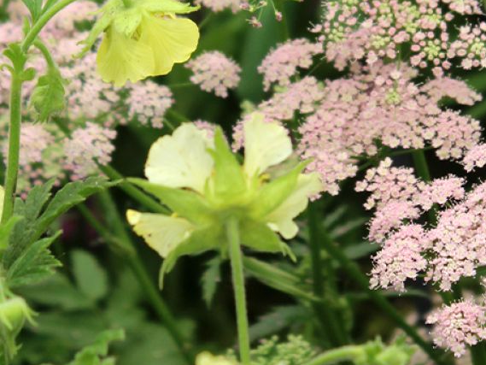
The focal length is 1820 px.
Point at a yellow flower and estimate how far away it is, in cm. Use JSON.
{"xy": [222, 190], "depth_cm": 36.5}
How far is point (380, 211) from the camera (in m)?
0.444
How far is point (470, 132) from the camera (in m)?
0.463
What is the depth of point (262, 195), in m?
0.368
